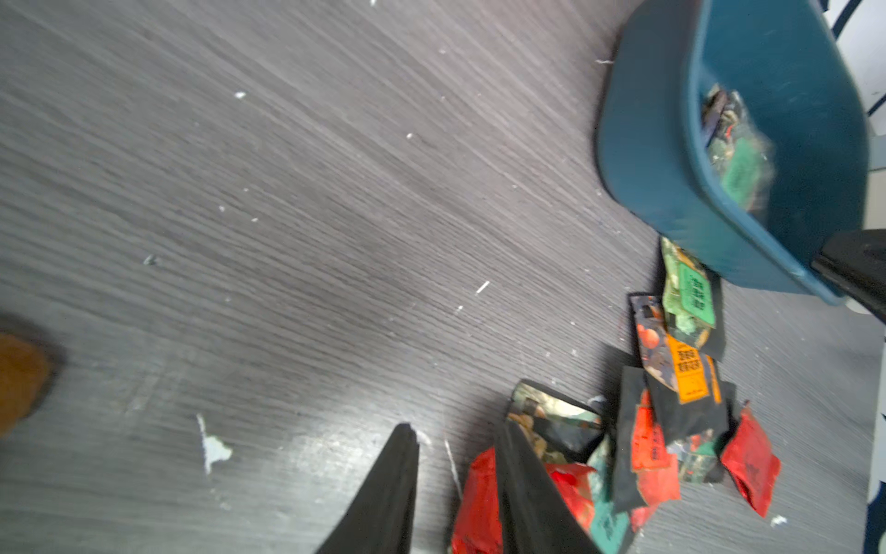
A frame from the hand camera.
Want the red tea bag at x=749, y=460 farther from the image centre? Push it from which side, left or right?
Left
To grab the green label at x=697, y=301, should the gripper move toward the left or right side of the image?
Right
